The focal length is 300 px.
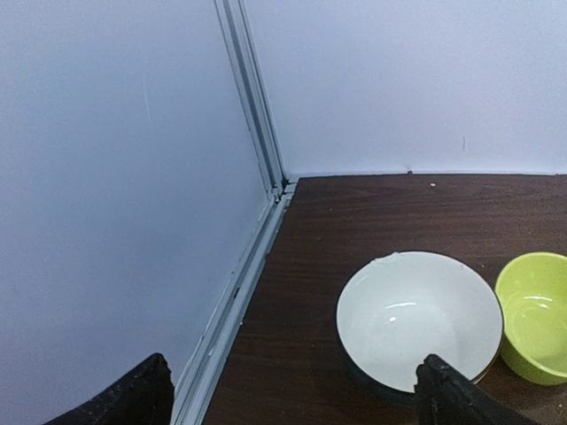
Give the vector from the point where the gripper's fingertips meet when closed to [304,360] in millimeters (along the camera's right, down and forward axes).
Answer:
(10, 62, 134)

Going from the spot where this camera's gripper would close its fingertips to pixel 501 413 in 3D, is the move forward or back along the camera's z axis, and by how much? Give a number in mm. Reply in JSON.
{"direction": "back", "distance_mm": 42}

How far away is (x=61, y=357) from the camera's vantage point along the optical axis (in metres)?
0.143

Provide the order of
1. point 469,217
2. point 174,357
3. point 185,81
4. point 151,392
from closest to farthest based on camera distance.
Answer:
1. point 151,392
2. point 174,357
3. point 185,81
4. point 469,217

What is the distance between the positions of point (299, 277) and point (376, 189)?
182mm

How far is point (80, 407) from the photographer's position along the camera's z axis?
0.054 metres

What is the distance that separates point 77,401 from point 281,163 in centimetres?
44.3

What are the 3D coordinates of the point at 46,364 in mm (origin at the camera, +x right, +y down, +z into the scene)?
(-156, 91, 131)

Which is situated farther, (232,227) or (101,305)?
(232,227)

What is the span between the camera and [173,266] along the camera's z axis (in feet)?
0.893

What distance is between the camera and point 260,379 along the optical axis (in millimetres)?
219

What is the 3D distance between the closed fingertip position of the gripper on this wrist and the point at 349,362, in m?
0.080

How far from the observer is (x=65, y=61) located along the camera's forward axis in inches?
5.69

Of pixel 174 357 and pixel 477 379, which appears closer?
pixel 477 379

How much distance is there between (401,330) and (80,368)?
24.2 centimetres

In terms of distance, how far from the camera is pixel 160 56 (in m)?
0.242

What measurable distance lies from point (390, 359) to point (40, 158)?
278 millimetres

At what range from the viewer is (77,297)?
16.4cm

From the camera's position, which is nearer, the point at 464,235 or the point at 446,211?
the point at 464,235

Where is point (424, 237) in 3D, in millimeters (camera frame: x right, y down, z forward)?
(149, 19, 310)

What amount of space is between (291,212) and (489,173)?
13.06 inches

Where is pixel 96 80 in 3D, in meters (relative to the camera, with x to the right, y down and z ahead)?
(-0.146, -0.106, 0.174)

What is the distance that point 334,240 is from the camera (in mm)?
339

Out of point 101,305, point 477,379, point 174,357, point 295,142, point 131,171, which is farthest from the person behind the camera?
point 295,142

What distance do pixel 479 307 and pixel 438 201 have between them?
0.693 ft

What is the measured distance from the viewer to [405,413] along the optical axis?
0.173m

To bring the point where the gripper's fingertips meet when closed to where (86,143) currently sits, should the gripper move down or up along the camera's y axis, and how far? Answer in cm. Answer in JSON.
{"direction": "up", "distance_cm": 10.8}
